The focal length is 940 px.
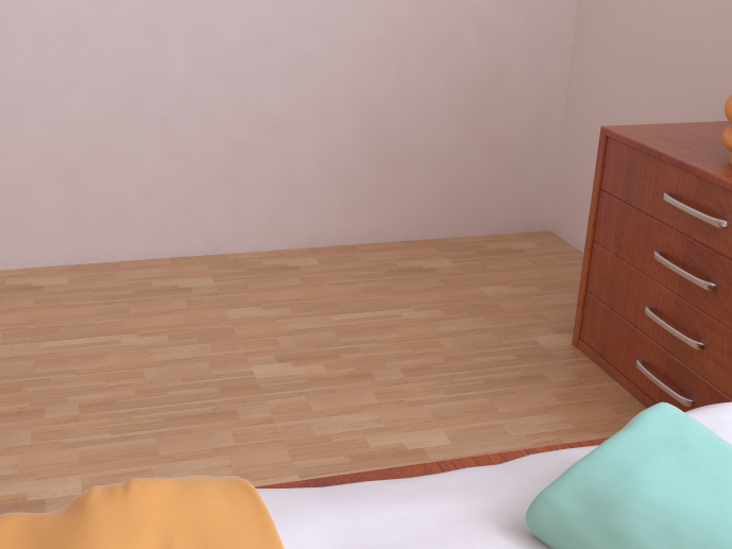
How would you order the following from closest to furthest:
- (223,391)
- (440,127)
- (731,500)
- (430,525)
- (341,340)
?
(731,500), (430,525), (223,391), (341,340), (440,127)

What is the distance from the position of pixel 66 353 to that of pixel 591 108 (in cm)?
190

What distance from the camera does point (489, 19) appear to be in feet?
10.4

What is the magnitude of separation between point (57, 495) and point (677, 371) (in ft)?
4.60

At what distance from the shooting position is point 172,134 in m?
2.98

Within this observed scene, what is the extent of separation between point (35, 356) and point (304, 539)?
1382 millimetres

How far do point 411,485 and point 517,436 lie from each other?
78 cm

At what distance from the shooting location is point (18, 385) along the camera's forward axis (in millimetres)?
2295

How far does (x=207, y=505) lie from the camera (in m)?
1.34

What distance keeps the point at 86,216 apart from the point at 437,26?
4.29ft

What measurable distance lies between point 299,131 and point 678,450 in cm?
202

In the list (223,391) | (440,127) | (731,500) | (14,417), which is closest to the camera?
(731,500)

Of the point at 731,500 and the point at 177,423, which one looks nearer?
the point at 731,500

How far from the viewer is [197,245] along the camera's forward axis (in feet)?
10.3

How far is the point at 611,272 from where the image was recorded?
8.04 ft

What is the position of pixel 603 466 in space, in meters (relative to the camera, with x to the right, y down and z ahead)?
(0.33, 0.27, 1.32)

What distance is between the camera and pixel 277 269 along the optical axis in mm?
3084

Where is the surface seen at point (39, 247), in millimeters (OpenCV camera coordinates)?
(-1047, -85, 2985)

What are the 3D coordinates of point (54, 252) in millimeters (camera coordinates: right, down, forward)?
(-1005, -72, 3005)

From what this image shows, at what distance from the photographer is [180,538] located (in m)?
1.27

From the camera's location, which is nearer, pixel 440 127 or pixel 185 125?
pixel 185 125

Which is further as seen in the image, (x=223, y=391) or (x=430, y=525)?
(x=223, y=391)

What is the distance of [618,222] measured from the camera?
2398mm
